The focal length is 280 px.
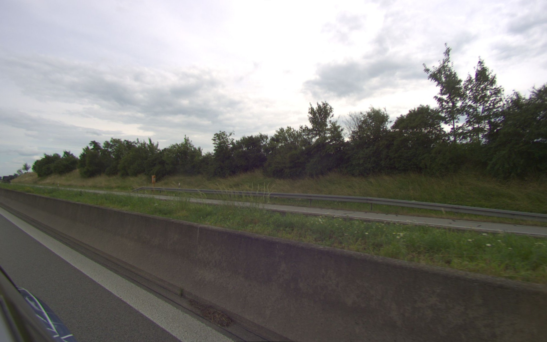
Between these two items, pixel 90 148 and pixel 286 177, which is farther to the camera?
pixel 90 148

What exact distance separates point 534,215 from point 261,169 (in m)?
22.9

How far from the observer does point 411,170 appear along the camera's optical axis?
20896 millimetres

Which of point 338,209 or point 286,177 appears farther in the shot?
point 286,177

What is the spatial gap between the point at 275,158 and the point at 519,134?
19.3 metres

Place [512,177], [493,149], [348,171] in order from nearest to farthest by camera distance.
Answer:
[512,177], [493,149], [348,171]

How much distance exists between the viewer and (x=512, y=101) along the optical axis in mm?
17745

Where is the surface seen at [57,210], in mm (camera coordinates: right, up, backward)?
(-6131, -1139, -8224)

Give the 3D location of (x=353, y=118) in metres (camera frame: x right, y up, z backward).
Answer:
(7.39, 4.41, -25.02)

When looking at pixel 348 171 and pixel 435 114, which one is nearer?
pixel 435 114

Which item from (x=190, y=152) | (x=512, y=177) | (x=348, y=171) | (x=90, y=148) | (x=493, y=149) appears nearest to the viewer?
(x=512, y=177)

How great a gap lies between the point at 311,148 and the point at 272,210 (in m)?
11.1

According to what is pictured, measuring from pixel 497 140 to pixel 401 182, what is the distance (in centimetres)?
590

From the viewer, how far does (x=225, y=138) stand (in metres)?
35.5

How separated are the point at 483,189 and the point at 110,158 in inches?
2616

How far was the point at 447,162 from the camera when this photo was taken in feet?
60.6

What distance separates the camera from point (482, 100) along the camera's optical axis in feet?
58.1

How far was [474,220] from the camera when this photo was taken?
12155 mm

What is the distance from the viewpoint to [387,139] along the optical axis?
21675 mm

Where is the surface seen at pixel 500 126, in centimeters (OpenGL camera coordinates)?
(1397, 252, -1719)

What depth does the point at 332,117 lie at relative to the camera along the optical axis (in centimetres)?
2791

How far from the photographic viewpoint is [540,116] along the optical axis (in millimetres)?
16105

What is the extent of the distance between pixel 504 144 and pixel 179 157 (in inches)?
1421
